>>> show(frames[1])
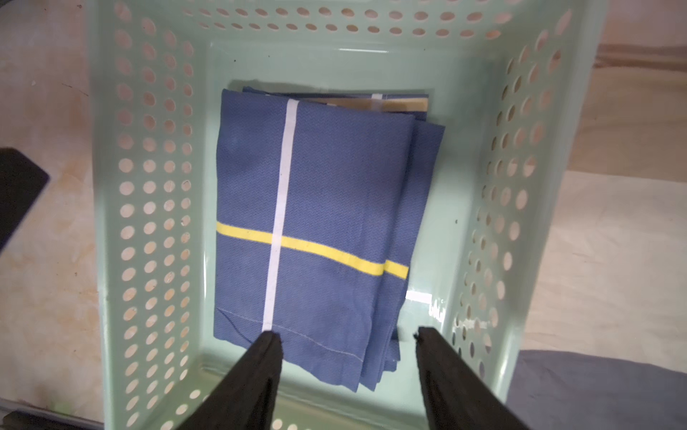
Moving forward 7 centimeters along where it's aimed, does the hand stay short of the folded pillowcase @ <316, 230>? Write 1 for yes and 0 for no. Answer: 1
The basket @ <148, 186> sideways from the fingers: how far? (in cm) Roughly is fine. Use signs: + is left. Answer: 14
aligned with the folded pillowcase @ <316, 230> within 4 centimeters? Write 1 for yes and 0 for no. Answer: 1
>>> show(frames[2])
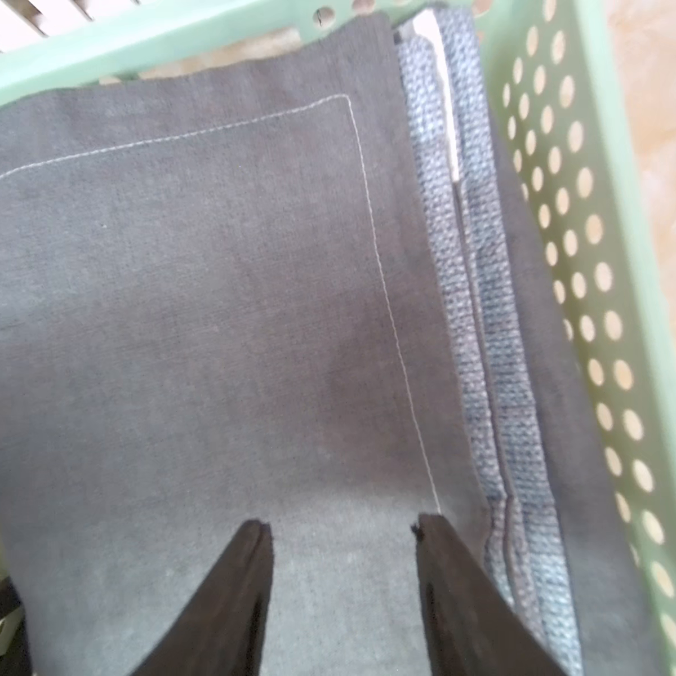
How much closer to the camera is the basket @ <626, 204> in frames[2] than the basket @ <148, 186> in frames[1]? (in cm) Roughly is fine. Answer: 6
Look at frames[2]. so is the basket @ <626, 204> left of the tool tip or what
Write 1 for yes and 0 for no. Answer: 0
